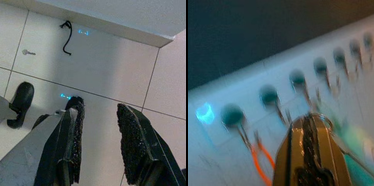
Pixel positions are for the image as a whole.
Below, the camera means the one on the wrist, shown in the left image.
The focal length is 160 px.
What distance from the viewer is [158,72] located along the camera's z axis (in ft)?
2.199

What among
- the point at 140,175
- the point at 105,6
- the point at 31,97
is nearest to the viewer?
the point at 140,175

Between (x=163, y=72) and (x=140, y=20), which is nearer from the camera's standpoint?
(x=140, y=20)

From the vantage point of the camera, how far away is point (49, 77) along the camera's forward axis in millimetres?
646

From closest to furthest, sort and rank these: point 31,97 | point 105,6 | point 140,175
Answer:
point 140,175, point 105,6, point 31,97

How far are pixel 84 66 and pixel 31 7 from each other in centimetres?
31.9

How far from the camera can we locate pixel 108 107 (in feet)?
2.160

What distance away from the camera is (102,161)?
662mm

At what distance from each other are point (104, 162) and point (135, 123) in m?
0.642

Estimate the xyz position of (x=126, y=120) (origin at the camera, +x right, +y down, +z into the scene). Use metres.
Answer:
(0.020, 0.017, 0.097)

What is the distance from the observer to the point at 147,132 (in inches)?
3.10

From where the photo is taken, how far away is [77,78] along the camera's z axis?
2.141 ft

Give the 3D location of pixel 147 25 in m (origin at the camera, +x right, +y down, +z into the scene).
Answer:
(0.186, -0.233, 0.539)

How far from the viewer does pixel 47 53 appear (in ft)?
2.125

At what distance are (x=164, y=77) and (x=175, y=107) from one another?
0.431 feet

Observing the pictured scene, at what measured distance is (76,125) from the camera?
0.085m

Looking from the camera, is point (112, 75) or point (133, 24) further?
point (112, 75)

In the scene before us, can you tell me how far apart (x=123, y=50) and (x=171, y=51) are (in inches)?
8.18

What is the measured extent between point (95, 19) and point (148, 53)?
0.266m

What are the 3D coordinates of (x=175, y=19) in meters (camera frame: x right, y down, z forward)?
(0.246, -0.219, 0.469)

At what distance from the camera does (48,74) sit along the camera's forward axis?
646 mm

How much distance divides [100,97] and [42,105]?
0.243m

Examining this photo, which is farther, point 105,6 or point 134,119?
point 105,6
